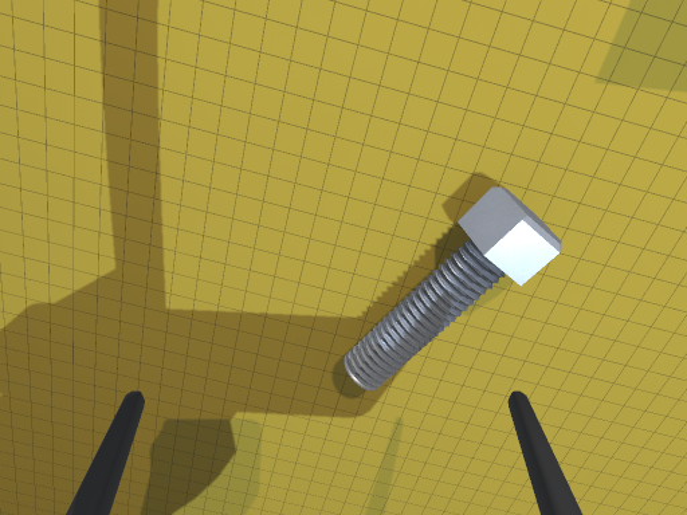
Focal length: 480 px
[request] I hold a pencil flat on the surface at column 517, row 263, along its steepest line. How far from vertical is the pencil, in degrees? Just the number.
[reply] 90
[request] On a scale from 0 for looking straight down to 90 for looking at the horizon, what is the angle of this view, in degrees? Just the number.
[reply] 26
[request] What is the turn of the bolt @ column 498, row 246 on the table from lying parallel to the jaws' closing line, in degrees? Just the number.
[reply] 52
